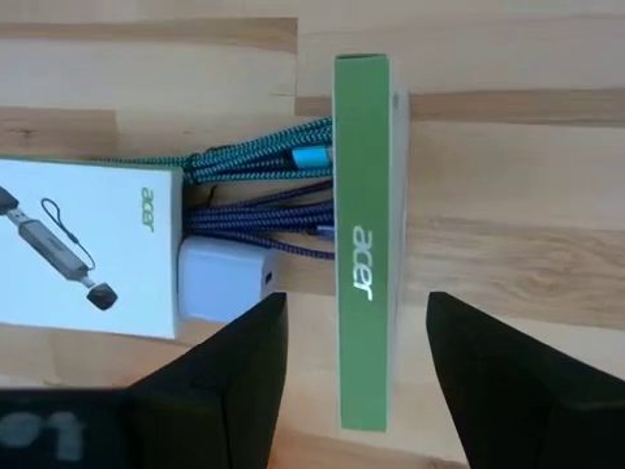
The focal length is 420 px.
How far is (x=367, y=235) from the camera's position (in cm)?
12.6

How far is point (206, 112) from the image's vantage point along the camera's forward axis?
0.226 m

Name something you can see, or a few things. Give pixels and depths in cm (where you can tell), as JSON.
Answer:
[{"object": "white card-reader box", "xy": [61, 248], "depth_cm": 20.4}, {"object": "small white charger", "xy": [218, 279], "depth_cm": 21.2}, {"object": "coiled blue braided cable", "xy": [253, 218]}, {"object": "slim green box", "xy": [362, 235], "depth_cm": 12.6}]

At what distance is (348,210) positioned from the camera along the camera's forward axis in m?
0.125

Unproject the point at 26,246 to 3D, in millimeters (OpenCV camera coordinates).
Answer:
(-137, 6, 204)

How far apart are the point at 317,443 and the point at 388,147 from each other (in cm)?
20.2

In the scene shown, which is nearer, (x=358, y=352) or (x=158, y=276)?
(x=358, y=352)

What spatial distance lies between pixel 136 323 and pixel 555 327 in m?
0.210

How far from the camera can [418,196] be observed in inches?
8.25

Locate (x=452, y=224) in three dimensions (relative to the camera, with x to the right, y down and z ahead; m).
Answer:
(0.070, -0.005, 0.208)

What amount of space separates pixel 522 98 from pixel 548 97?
1.1 cm

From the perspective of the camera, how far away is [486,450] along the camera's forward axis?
0.251ft

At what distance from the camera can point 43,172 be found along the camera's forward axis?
0.197m

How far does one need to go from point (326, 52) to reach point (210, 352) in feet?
0.569

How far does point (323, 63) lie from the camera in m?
0.207

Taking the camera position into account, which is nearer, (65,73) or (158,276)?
(158,276)

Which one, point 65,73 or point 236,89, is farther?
point 65,73

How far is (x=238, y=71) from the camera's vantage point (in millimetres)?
217
